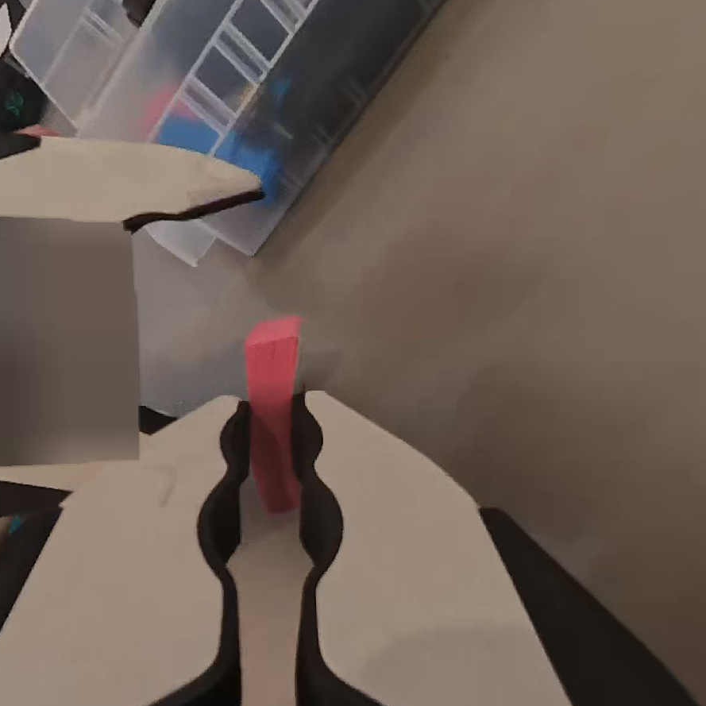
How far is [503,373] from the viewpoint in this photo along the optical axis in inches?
8.33

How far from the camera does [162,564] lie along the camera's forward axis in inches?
3.09

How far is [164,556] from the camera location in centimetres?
8.0

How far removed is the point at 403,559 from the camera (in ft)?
0.274

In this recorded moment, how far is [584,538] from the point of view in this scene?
6.81 inches

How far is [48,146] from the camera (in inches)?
6.35

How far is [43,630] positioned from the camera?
66 millimetres

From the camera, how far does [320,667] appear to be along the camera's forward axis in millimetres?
66
